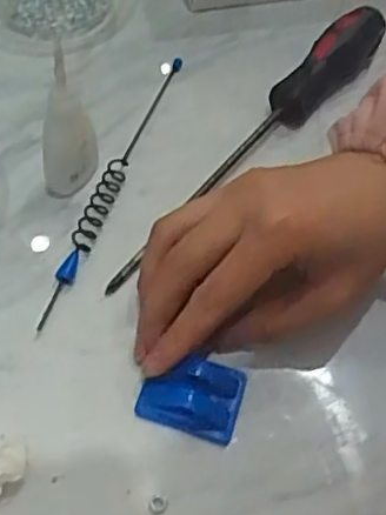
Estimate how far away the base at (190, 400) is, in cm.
32.0
